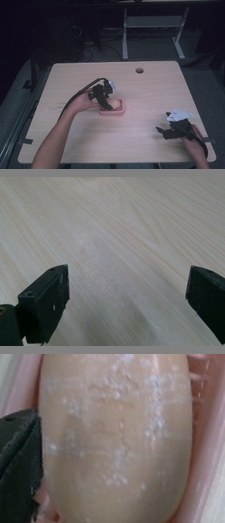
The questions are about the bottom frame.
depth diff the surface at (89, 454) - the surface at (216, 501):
-0.044 meters
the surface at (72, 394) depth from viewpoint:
0.119 meters
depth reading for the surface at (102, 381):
0.117 meters
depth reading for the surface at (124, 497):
0.120 meters
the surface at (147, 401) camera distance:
0.117 meters
